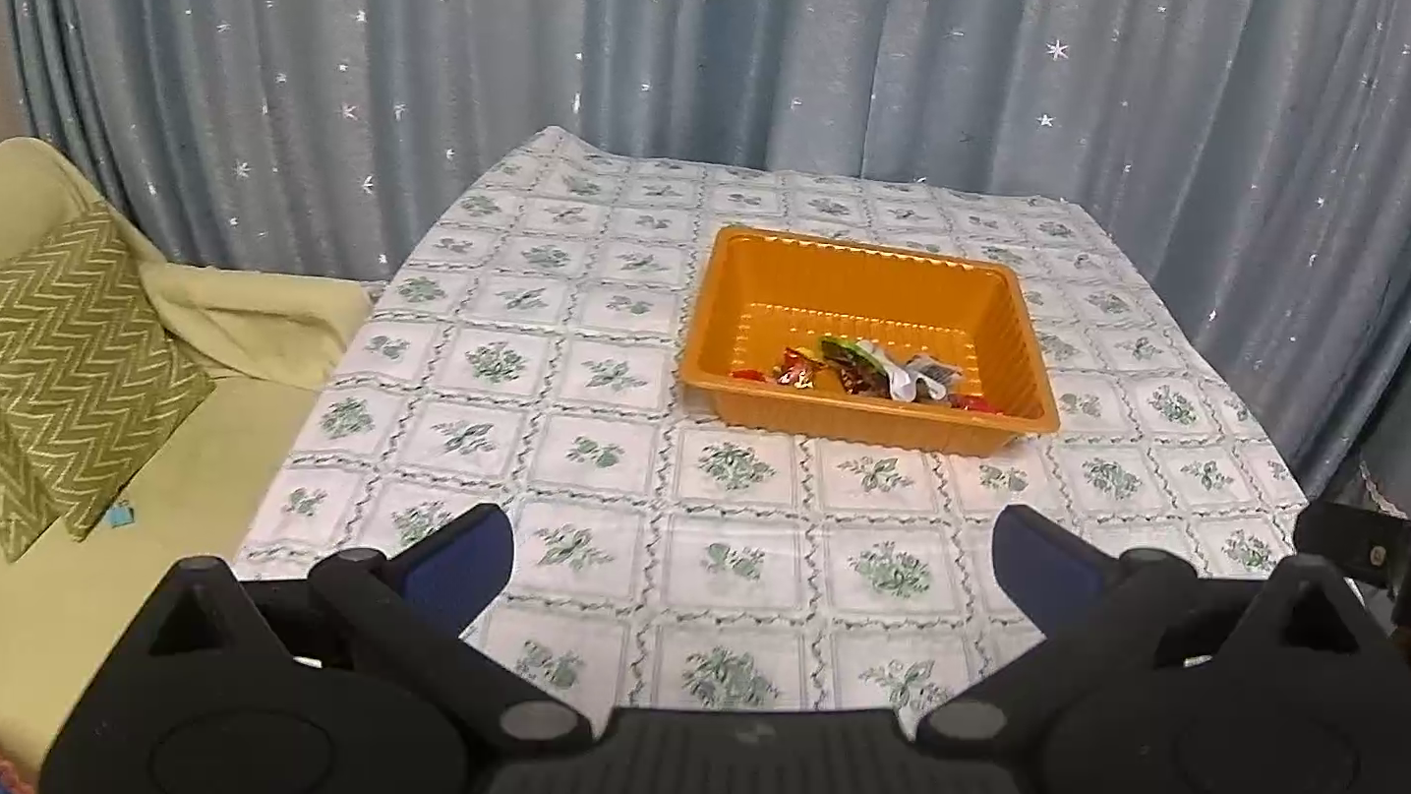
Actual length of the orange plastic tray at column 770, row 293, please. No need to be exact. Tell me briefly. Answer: 276 millimeters end to end.
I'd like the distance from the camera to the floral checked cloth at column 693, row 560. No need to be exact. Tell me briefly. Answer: Depth: 447 millimeters.
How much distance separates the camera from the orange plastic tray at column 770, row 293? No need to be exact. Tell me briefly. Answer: Estimated at 672 millimeters.
